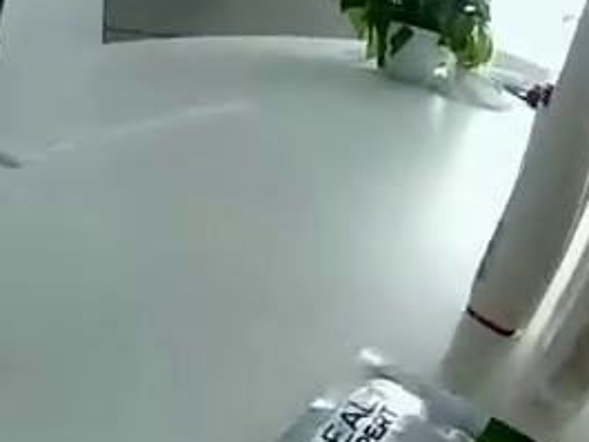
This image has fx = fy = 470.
Q: Find the distance between the spot at [130, 9] and the camera. Report lengths in inches. Just the number.
A: 127.6
Q: What's the 3D distance the spot at [238, 365] to the spot at [130, 9] (inches)? Just the number.
A: 146.1
Q: Camera-to-spot at [412, 143] range (inches)? Just the number.
A: 20.6
Q: is the spot at [325, 309] behind the spot at [518, 289] depth-wise
A: yes
Q: Along the viewing direction, how far away is the spot at [543, 440] (inches)? Just the number.
A: 6.7
Q: what's the gap in depth from the spot at [32, 425] to the spot at [238, 365]
Report lengths in inches. Just the number.
A: 1.9
